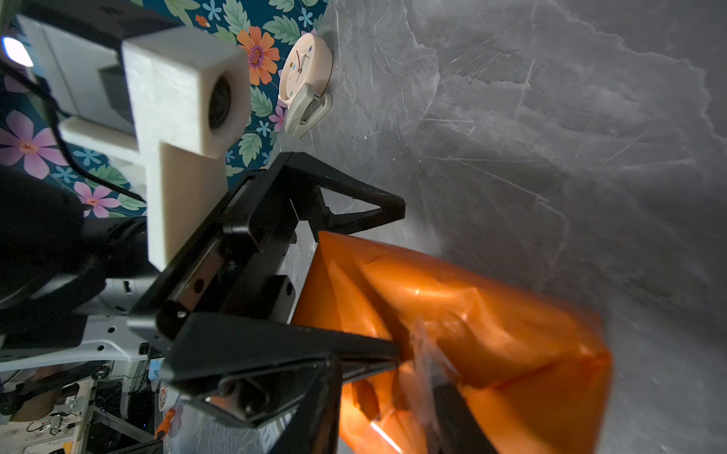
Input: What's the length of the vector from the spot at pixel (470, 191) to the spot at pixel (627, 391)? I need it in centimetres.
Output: Roughly 16 cm.
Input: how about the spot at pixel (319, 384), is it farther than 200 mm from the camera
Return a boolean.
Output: False
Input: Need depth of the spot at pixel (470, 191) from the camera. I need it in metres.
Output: The spot at pixel (470, 191) sits about 0.23 m away.
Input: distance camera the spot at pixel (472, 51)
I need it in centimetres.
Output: Estimated at 26 cm.
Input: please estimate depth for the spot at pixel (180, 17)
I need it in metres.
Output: The camera is 0.49 m from the spot at pixel (180, 17).
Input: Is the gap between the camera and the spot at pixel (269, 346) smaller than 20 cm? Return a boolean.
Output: True
